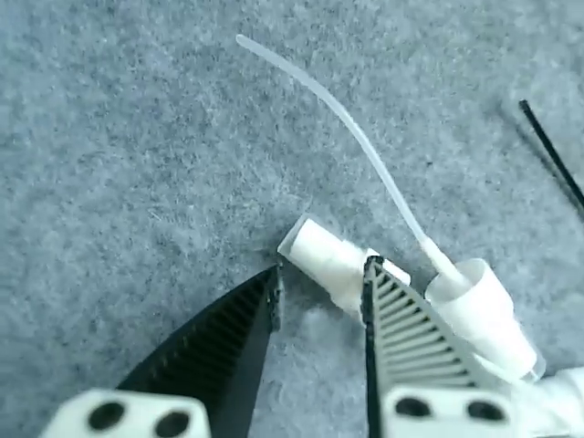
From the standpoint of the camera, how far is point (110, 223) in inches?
5.78

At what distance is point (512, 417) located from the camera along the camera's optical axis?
0.071 m

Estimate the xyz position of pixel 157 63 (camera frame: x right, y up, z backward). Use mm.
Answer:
(-47, 54, -143)

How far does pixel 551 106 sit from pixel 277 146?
3.80 inches

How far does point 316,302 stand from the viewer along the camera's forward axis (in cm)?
14.9

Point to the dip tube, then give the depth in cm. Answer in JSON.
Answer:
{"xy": [364, 147], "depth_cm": 14.5}

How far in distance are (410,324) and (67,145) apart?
0.127 metres

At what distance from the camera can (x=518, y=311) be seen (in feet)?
0.487

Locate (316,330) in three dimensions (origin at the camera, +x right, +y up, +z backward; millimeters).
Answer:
(9, -41, -149)

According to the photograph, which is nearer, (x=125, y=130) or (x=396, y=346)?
(x=396, y=346)

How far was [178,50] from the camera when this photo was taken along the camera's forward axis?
0.143 m

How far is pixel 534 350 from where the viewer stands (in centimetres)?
14.9

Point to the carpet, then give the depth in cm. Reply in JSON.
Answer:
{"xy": [137, 137], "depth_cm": 14.5}

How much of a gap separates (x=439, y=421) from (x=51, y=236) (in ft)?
0.451

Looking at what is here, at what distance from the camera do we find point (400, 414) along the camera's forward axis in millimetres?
74

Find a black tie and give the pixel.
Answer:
(551, 154)

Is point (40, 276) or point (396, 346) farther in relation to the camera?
point (40, 276)

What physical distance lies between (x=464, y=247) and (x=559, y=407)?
0.059 m

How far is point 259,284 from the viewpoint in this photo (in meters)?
0.125
